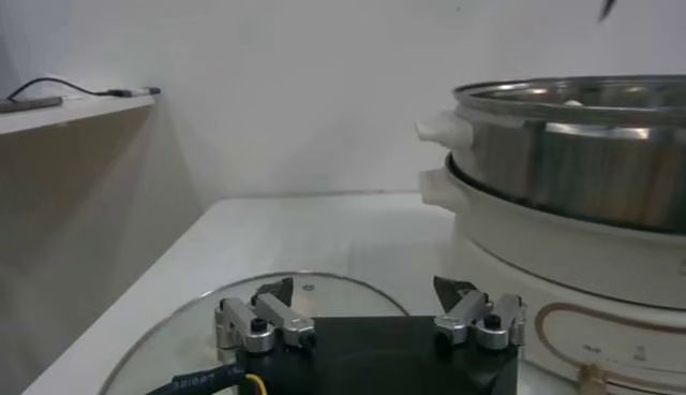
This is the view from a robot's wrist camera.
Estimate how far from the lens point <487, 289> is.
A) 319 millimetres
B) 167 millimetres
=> A) 319 millimetres
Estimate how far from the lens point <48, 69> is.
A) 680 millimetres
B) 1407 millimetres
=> A) 680 millimetres
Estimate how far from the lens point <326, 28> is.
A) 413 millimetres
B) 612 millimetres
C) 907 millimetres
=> B) 612 millimetres
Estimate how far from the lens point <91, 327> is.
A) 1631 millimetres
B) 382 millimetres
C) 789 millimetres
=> B) 382 millimetres
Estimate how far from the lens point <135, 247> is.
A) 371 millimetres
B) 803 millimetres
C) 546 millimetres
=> B) 803 millimetres
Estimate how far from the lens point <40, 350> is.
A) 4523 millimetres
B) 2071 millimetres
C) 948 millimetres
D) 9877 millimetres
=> C) 948 millimetres
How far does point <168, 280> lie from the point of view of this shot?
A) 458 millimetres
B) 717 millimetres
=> A) 458 millimetres
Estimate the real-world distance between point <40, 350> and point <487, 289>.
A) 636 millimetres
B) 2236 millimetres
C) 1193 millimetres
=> C) 1193 millimetres
